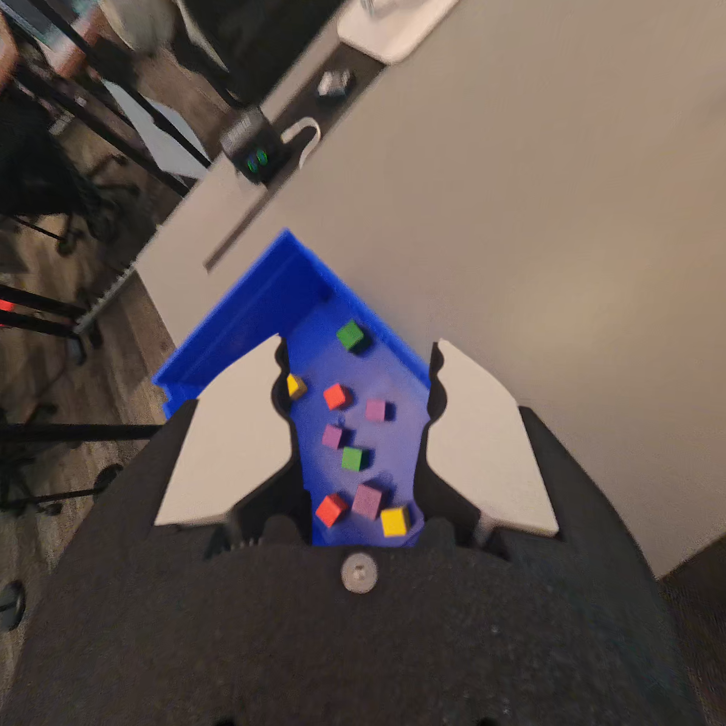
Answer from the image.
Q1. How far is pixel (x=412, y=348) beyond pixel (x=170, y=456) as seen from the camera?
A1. approximately 25.2 centimetres

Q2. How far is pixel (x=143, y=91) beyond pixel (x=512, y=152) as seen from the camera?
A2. approximately 204.1 centimetres

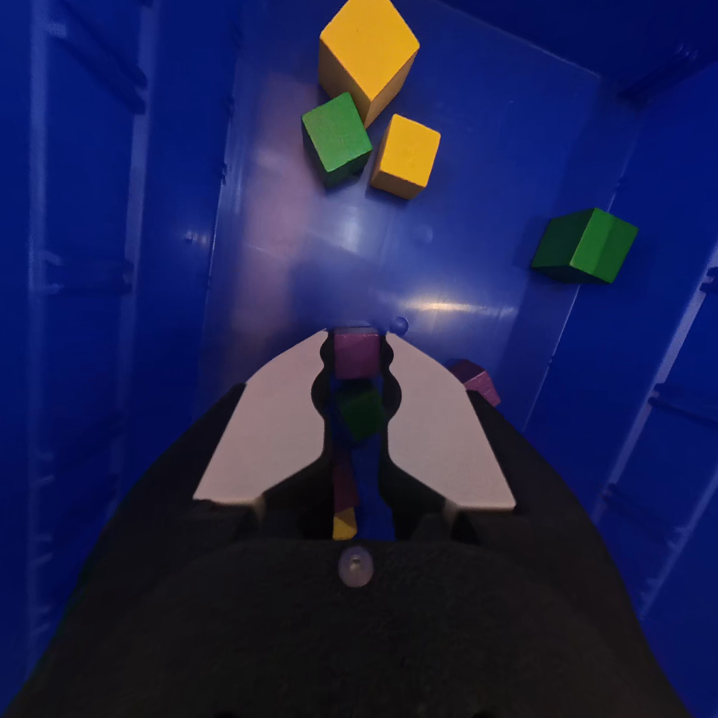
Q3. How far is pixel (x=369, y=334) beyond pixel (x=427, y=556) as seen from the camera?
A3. approximately 8.0 centimetres

